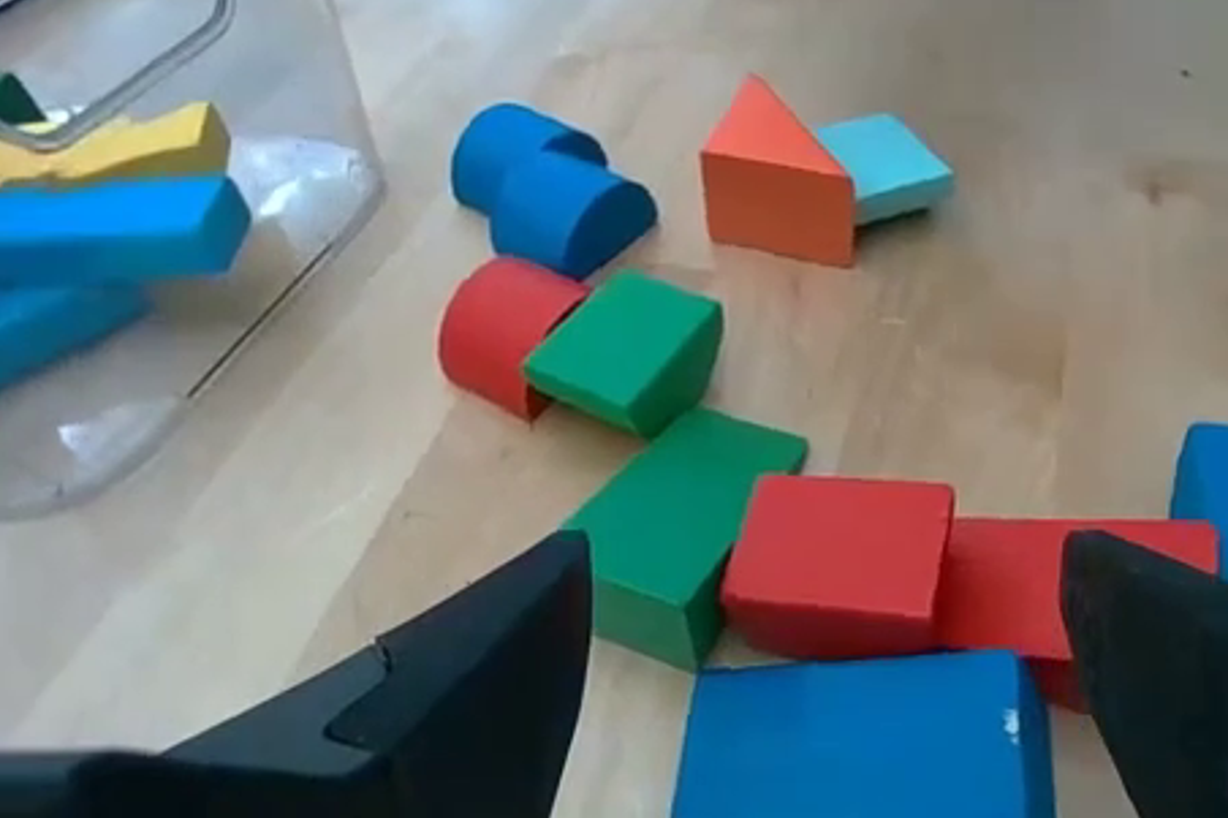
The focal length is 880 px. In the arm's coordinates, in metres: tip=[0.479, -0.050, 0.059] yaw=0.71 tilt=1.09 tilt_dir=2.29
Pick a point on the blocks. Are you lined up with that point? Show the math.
Blocks: pixel (843, 558)
Where the gripper would land if it went straight down: (804, 739)
Offset right in the image ≈ 0.007 m
Offset up in the image ≈ 0.028 m
Image right, in the arm's axes = (cos(yaw), sin(yaw)) = (cos(0.71), sin(0.71)) = (0.758, 0.652)
Image up, in the arm's axes = (-sin(yaw), cos(yaw)) = (-0.652, 0.758)
Move = offset right × image right + offset up × image up = 0.007 × (0.758, 0.652) + 0.028 × (-0.652, 0.758) = (-0.013, 0.026) m
New position = tip + move = (0.479, -0.050) + (-0.013, 0.026) = (0.466, -0.024) m
Distance to move = √((-0.013)² + 0.026²) = 0.029 m
Lined up (within 0.02 m)? 0.029 ≥ 0.02, so no
